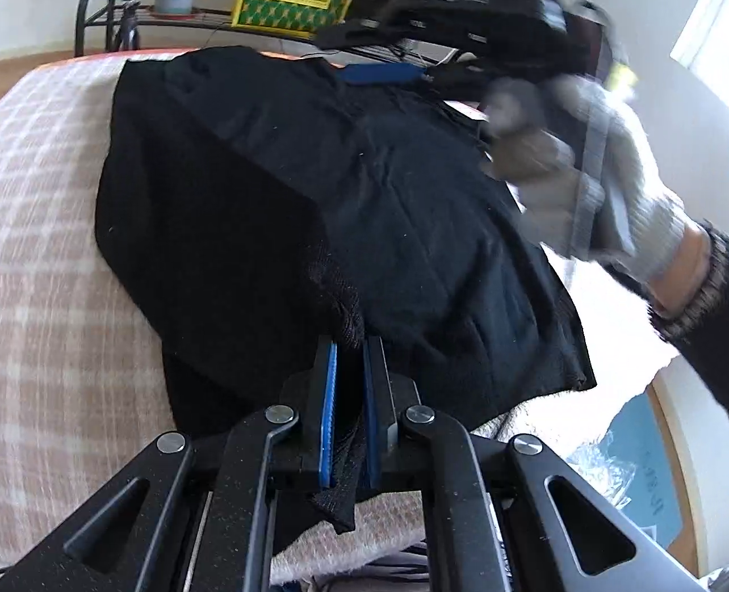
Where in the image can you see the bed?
(5, 251)

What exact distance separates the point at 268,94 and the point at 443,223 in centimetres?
25.7

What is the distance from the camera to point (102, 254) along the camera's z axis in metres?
0.190

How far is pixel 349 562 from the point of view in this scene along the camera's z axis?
149 mm

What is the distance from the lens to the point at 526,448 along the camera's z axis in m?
0.071

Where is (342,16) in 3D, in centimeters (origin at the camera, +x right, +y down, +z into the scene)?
(-5.4, -80.8, 78.6)

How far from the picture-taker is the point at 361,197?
0.995 ft

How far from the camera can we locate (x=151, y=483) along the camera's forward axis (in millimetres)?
56

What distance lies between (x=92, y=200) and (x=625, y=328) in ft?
2.044

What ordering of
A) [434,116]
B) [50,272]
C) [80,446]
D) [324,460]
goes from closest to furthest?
1. [324,460]
2. [80,446]
3. [50,272]
4. [434,116]

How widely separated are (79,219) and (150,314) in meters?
0.108

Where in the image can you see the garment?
(322,194)

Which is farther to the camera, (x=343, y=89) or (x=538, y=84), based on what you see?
(x=343, y=89)

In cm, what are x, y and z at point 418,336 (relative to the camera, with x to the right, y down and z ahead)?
(3.7, 2.8, 23.7)

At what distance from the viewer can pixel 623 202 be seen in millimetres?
148

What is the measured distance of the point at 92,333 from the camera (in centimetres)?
16.3

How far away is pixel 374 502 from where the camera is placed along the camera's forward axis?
6.80 inches

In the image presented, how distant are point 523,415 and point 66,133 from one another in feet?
1.600

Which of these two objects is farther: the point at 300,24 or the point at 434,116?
the point at 300,24
